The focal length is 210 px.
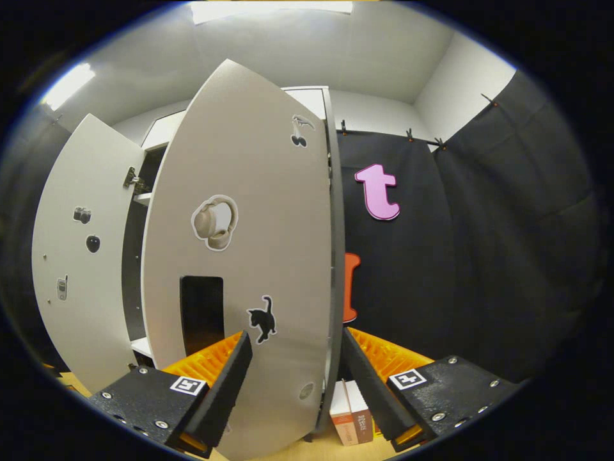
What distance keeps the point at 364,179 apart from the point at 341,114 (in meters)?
1.03

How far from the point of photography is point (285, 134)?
0.919 feet

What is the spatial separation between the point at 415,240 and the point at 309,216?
642 millimetres

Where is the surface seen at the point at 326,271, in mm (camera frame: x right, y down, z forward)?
(31, 72, 307)

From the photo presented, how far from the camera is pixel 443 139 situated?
88.4 centimetres

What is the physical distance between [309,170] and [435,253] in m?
0.70

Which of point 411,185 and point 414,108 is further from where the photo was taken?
point 414,108

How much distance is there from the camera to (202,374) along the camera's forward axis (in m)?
0.07

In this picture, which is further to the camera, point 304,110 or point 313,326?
point 304,110

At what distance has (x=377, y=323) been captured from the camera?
0.69m

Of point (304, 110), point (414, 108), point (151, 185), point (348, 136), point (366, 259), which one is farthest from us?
point (414, 108)

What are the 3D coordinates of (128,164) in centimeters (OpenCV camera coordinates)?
(-43.5, -19.4, 33.3)

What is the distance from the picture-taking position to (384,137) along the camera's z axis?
924mm

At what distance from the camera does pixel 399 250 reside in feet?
2.48

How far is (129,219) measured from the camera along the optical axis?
0.37m

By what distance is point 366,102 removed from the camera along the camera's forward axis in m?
1.50

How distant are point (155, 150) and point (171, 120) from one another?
118mm

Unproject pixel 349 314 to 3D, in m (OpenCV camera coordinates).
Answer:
(0.172, 0.369, 0.724)

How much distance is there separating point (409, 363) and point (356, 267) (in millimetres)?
705

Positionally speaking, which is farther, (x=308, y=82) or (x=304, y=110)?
(x=308, y=82)

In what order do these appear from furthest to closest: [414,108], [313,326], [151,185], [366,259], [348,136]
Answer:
[414,108], [348,136], [366,259], [151,185], [313,326]

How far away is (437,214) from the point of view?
768mm

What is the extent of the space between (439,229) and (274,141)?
2.618 ft
